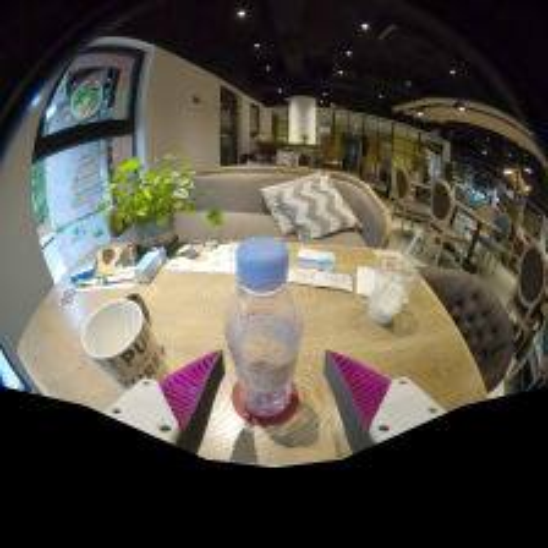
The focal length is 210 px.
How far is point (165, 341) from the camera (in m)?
0.320
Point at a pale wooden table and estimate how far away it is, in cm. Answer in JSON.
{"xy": [209, 314], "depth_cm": 38.4}
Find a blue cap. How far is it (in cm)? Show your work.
Position in the image: (262, 253)
Endpoints: (236, 264), (287, 264)
Span in the image = 287 - 236 = 51 px
Real span ≈ 2.8 cm
Depth = focal length * real span / span in the image = 210 * 2.8 / 51 = 11.5 cm
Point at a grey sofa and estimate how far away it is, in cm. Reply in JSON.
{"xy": [245, 201], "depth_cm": 144.9}
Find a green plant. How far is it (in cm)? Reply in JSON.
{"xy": [150, 192], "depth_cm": 45.4}
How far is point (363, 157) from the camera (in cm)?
497.7
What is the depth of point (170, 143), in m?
1.732
